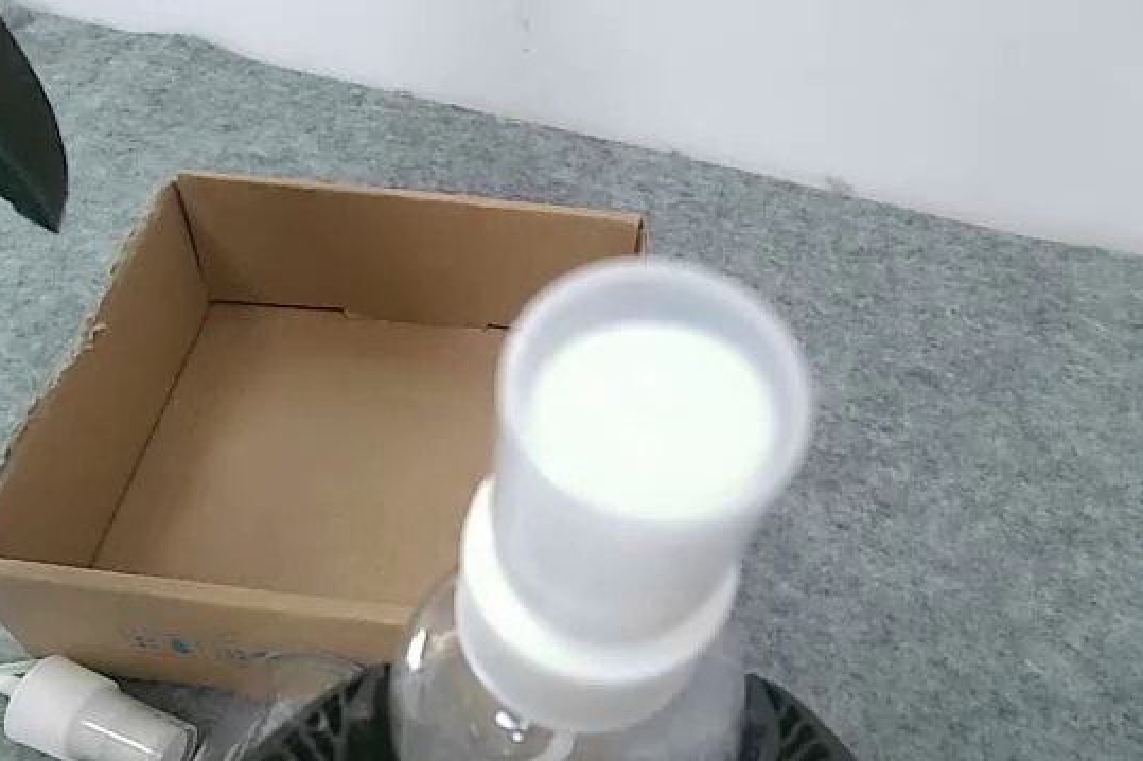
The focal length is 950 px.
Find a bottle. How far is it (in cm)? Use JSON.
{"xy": [569, 681], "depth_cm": 8.7}
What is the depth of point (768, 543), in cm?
28.2
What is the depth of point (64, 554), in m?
0.263
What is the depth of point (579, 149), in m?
0.385
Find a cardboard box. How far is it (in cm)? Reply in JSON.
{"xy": [253, 458], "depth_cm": 30.1}
